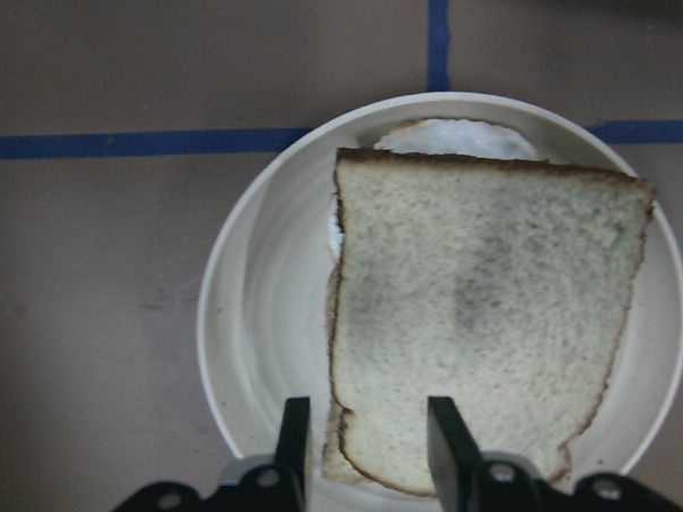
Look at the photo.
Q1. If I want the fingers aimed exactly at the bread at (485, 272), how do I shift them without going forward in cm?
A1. The move is 4.3 cm to the right and 4.2 cm up.

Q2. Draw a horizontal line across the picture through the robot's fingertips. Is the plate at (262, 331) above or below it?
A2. The plate at (262, 331) appears above the robot's fingertips in the picture.

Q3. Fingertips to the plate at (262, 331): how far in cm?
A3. The fingertips are 8.4 cm from the plate at (262, 331).

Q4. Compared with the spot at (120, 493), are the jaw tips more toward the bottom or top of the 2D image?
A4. The jaw tips are closer to the top edge than the spot at (120, 493).

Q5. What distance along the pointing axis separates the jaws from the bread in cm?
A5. Roughly 3.3 cm.

